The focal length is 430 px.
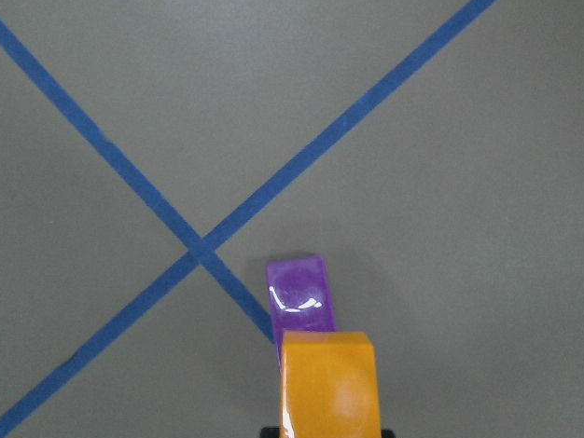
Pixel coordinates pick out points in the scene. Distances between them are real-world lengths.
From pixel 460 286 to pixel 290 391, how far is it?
0.139 metres

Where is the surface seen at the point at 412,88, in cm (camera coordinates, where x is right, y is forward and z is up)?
(6.9, 24.5, 7.4)

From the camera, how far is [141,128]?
244 mm

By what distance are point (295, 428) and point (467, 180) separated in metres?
0.169

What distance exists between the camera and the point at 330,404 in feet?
0.470

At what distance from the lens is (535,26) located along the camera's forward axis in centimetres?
24.8

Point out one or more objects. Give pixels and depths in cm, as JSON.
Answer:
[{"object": "orange trapezoid", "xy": [328, 383], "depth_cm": 14.6}, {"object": "purple block", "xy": [299, 297], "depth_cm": 22.6}]

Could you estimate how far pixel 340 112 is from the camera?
0.245 m

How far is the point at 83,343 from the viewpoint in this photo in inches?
9.53

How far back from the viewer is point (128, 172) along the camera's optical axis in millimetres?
244

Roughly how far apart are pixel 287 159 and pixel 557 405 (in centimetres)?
20.6

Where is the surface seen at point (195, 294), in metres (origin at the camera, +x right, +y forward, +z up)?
(-0.054, 0.243, -0.043)

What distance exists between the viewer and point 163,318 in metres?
0.243

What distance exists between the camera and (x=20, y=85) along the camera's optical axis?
0.244 meters

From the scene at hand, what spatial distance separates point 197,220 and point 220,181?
0.026m
